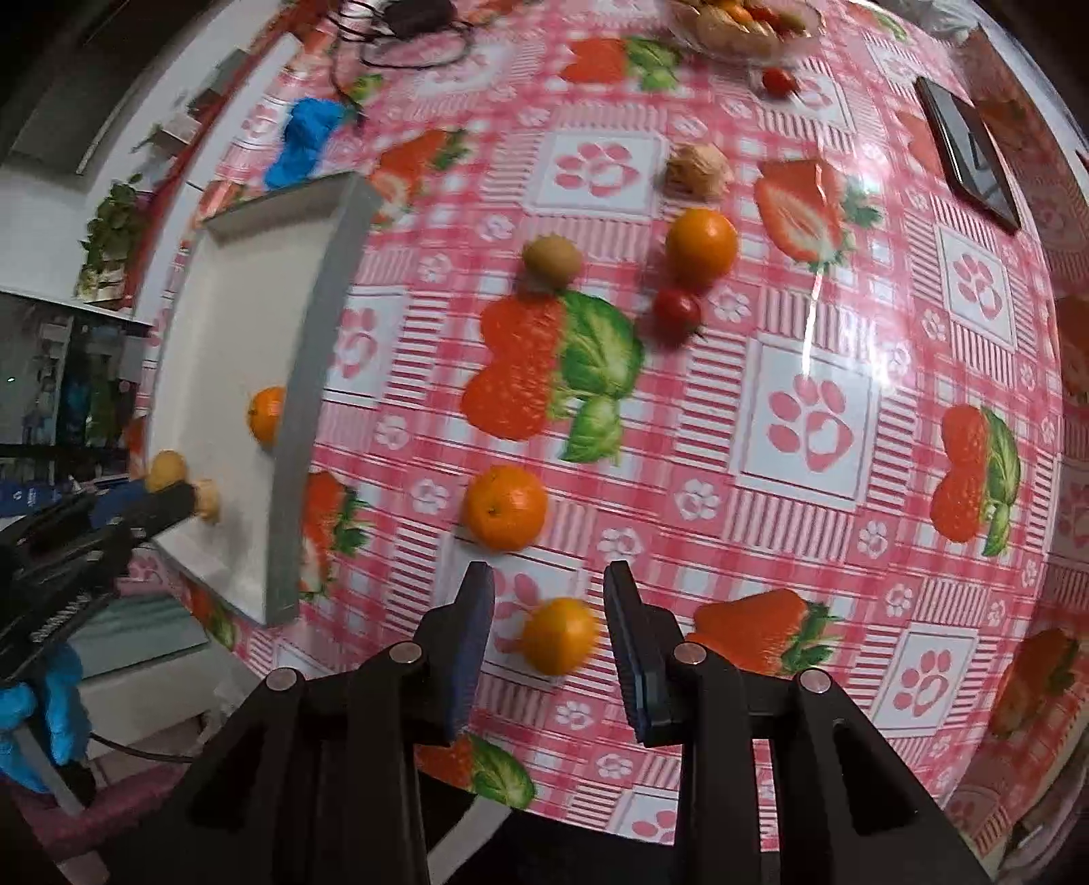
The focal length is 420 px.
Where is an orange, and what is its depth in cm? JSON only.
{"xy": [504, 508], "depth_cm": 18.7}
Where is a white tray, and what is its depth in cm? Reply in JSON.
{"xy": [273, 262], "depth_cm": 26.9}
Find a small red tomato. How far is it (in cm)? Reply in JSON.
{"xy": [678, 314], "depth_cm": 18.3}
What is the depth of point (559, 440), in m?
0.20
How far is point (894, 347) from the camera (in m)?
0.16
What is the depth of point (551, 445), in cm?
20.5
